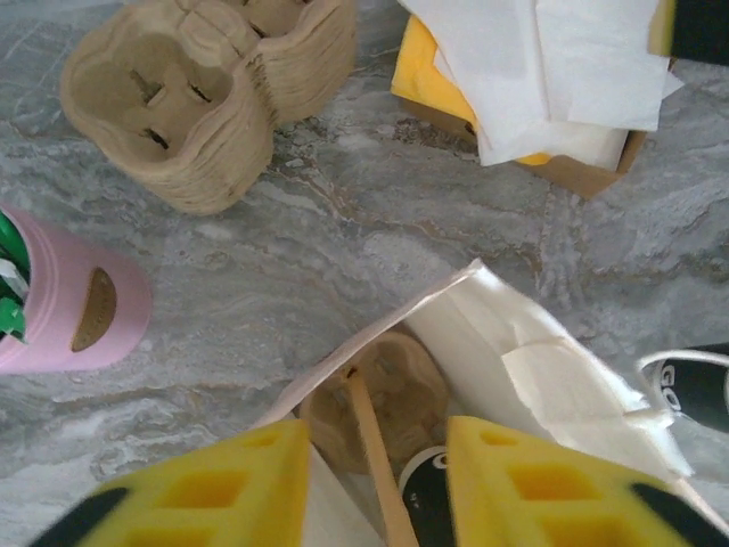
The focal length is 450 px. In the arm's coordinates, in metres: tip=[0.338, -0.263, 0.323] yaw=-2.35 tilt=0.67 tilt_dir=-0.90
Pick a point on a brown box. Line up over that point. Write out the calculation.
Brown box: at (586, 179)
Spot straight below the gripper: (346, 391)
Offset right in the image ≈ 0.213 m
Offset up in the image ≈ 0.183 m
Image right, in the arm's axes = (cos(yaw), sin(yaw)) = (cos(-2.35), sin(-2.35)) = (-0.703, -0.711)
Image up, in the arm's axes = (-sin(yaw), cos(yaw)) = (0.711, -0.703)
Move = offset right × image right + offset up × image up = 0.213 × (-0.703, -0.711) + 0.183 × (0.711, -0.703) = (-0.020, -0.280) m
Target = tip + move = (0.338, -0.263) + (-0.020, -0.280) = (0.318, -0.543) m
Distance to move = √((-0.020)² + (-0.280)²) = 0.281 m
Lined up before the move (within 0.02 m)? 0.281 ≥ 0.02, so no
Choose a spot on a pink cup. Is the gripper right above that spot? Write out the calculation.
Pink cup: at (87, 310)
Spot straight below the gripper: (346, 391)
Offset right in the image ≈ -0.171 m
Offset up in the image ≈ 0.053 m
Image right, in the arm's axes = (cos(yaw), sin(yaw)) = (cos(-2.35), sin(-2.35)) = (-0.703, -0.711)
Image up, in the arm's axes = (-sin(yaw), cos(yaw)) = (0.711, -0.703)
Move = offset right × image right + offset up × image up = -0.171 × (-0.703, -0.711) + 0.053 × (0.711, -0.703) = (0.158, 0.084) m
Target = tip + move = (0.338, -0.263) + (0.158, 0.084) = (0.496, -0.179) m
Distance to move = √(0.158² + 0.084²) = 0.179 m
Lined up (within 0.02 m)? 0.179 ≥ 0.02, so no
